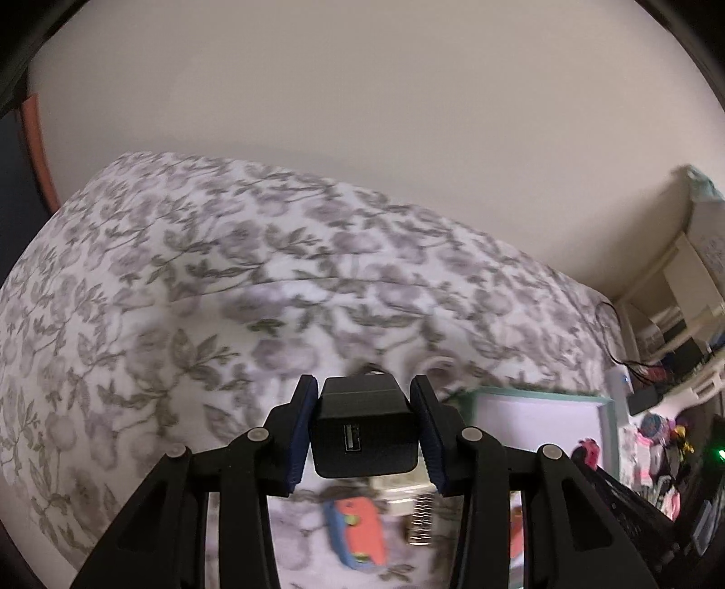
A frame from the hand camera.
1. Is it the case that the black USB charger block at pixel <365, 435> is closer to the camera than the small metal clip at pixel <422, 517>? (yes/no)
Yes.
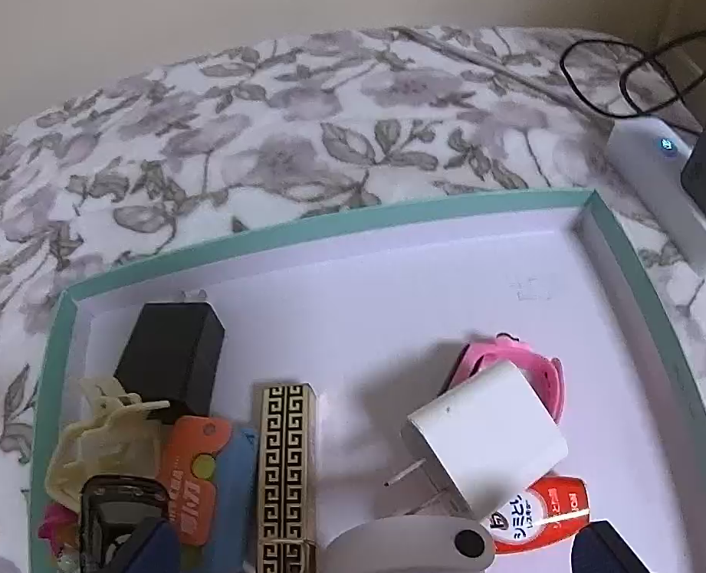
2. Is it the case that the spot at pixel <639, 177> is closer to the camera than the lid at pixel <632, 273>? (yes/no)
No.
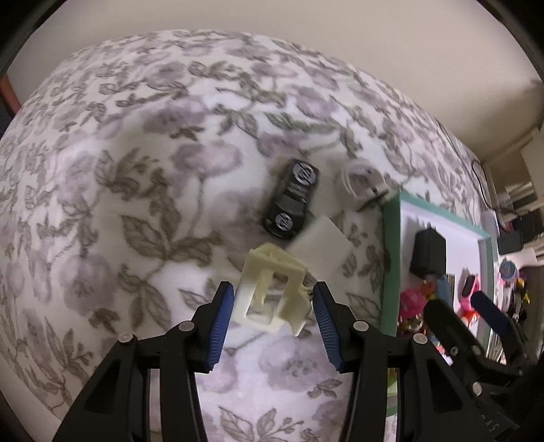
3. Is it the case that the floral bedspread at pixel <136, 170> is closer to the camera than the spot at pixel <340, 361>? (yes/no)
No.
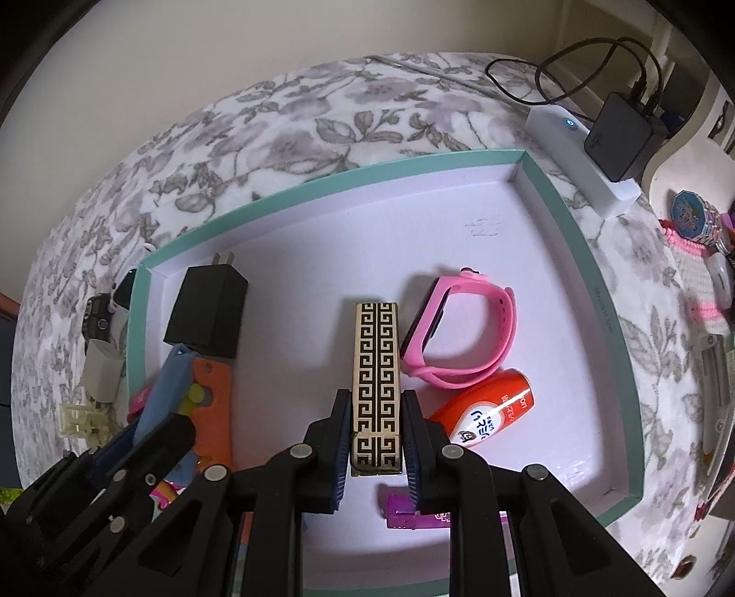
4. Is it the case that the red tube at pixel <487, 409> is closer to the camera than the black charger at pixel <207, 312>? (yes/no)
Yes.
